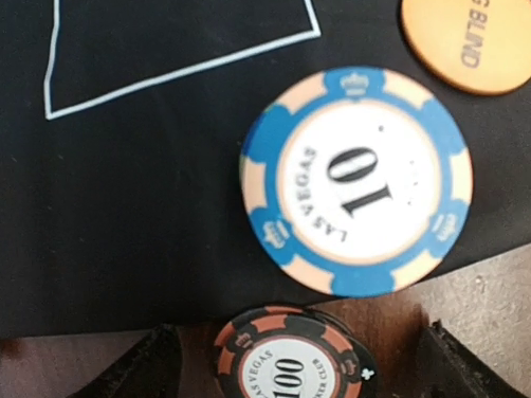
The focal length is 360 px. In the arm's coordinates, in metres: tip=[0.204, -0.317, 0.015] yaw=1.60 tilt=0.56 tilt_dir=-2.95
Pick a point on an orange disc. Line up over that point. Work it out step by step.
Orange disc: pixel (472, 25)
Going straight down, the gripper lands at: (299, 347)
Error right in the picture ≈ 0.054 m
Error up in the picture ≈ 0.094 m
Picture right, in the arm's axes = (cos(yaw), sin(yaw)) = (cos(1.60), sin(1.60)) = (-0.029, 1.000)
Picture up, in the arm's axes = (-sin(yaw), cos(yaw)) = (-1.000, -0.029)
Move = error right × picture right + error up × picture up = 0.054 × (-0.029, 1.000) + 0.094 × (-1.000, -0.029) = (-0.096, 0.051) m
New position = tip + move = (0.204, -0.317) + (-0.096, 0.051) = (0.108, -0.266) m
Distance to move = √((-0.096)² + 0.051²) = 0.109 m
Lined up to begin with (within 0.02 m)? 0.109 ≥ 0.02, so no
